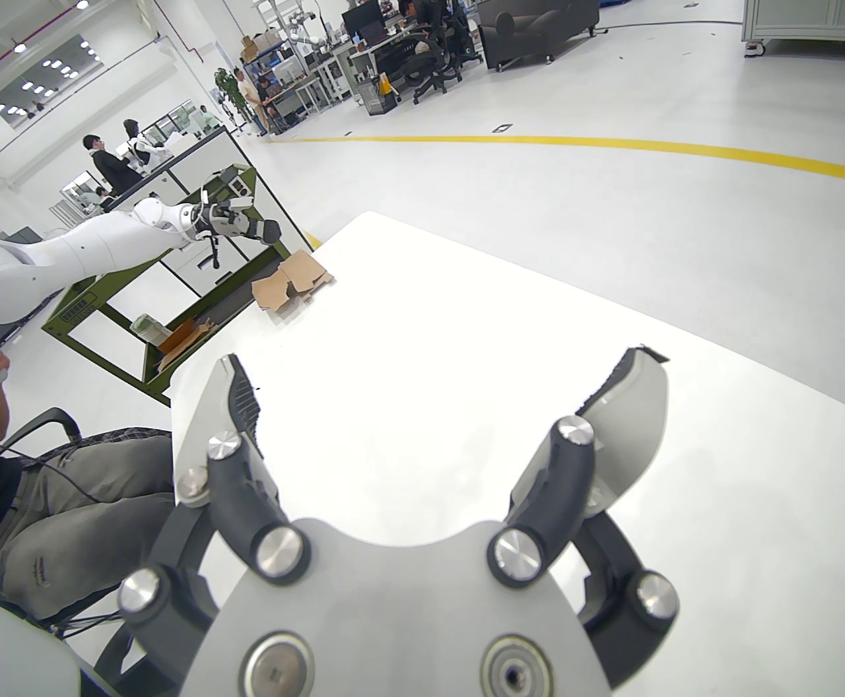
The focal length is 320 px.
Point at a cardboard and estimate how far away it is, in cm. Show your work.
Location: (300, 274)
Endpoints: (259, 305), (318, 263)
Size in pixels = sqrt((318 - 259)**2 + (305 - 263)**2) = 72 px
Actual size ~ 14.6 cm
Distance = focal length * actual size / size in pixels = 320 * 14.6 / 72 = 64.9 cm
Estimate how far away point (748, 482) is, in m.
0.207
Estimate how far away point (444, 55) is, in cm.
294.4
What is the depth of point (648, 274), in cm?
104.1
